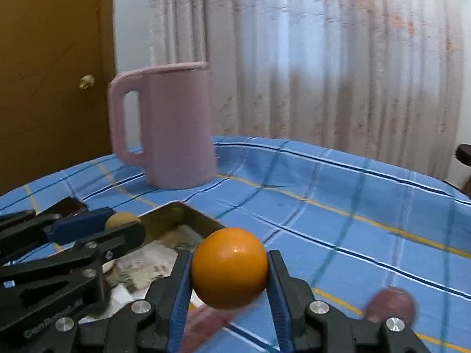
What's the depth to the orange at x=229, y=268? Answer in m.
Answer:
0.101 metres
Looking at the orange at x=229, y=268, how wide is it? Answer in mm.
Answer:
33 millimetres
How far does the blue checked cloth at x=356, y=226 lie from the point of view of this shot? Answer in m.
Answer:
0.324 metres
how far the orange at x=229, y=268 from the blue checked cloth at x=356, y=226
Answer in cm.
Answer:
28.5 centimetres
